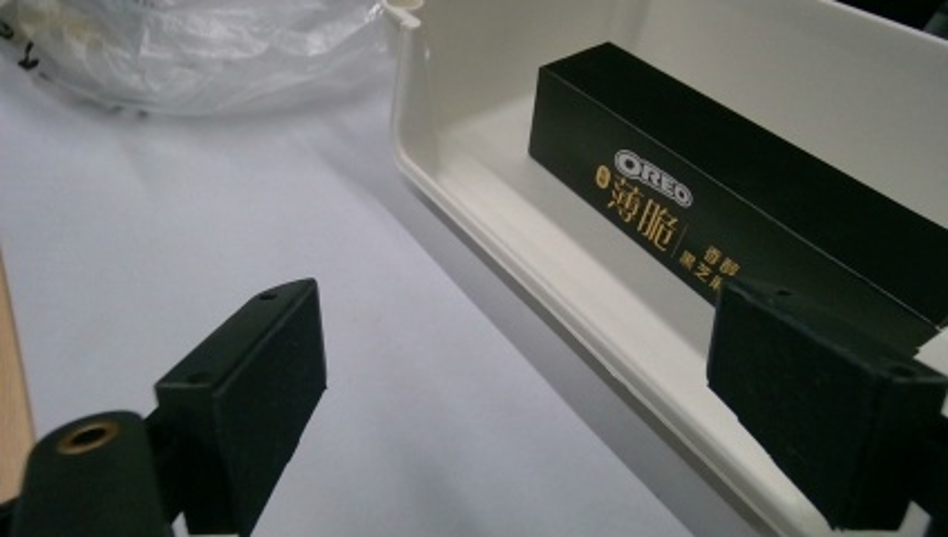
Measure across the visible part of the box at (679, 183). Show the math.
Physical size ≈ 18.2 cm
Opposite edges: (534, 103), (937, 326)
Apparent size = √((937 - 534)² + (326 - 103)²) = 461 px
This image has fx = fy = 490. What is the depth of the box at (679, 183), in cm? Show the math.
Depth = focal length · physical size / apparent size = 490 · 18.2 / 461 = 19.3 cm
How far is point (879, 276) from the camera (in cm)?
15.7
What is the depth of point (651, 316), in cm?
20.9
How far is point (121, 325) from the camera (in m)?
0.193
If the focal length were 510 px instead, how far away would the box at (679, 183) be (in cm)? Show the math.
Depth = focal length · physical size / apparent size = 510 · 18.2 / 461 = 20.1 cm
